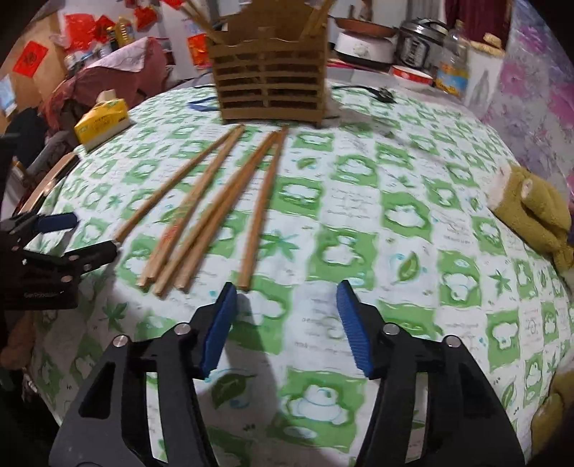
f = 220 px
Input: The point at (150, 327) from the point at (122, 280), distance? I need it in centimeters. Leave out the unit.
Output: 4.8
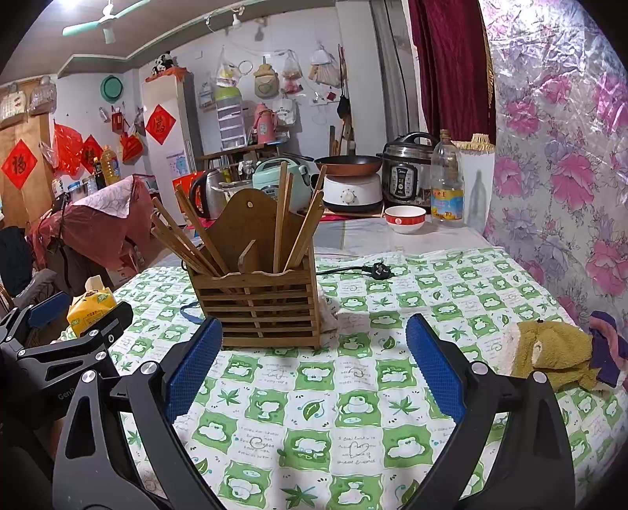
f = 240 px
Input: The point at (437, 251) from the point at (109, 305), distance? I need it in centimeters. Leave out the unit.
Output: 70.1
